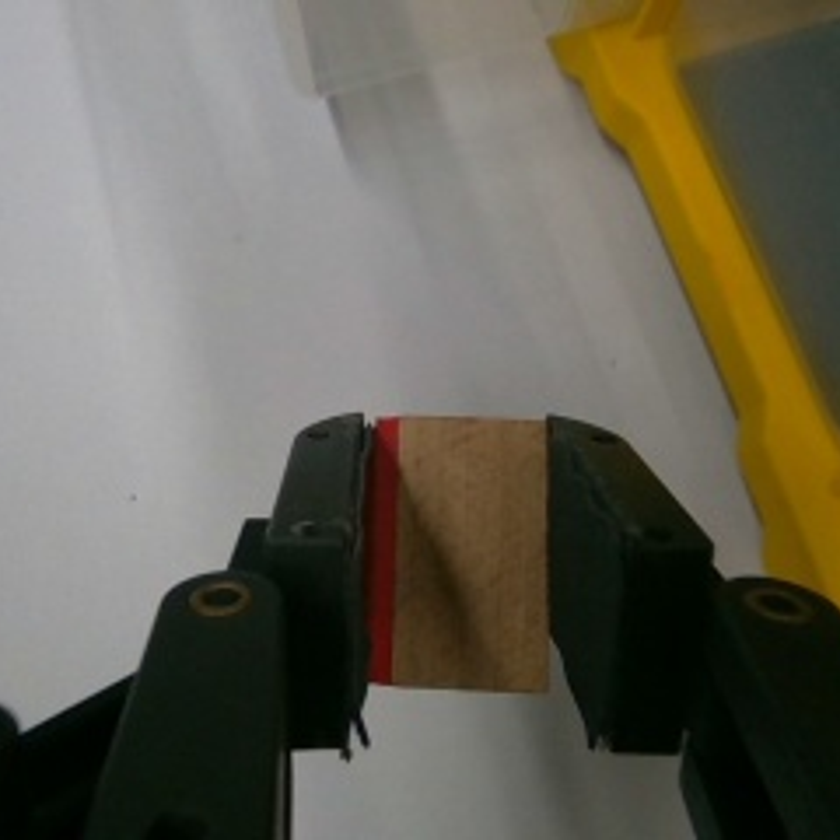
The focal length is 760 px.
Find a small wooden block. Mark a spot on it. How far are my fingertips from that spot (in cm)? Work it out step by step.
Where the fingertips would meet: pixel (436, 464), depth ~ 11.2 cm
Small wooden block: pixel (456, 502), depth ~ 8.3 cm
Ahead = object depth - fingertip depth = 8.3 - 11.2 = -2.9 cm
Right of the fingertips ~ 0.0 cm
Down from the fingertips ~ 0.2 cm
Total distance = sqrt(ahead**2 + right**2 + down**2) = sqrt((-2.9)**2 + 0.0**2 + 0.2**2) = 2.9 cm
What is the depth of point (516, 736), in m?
0.18
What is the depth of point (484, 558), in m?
0.08
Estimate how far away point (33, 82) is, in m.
0.22
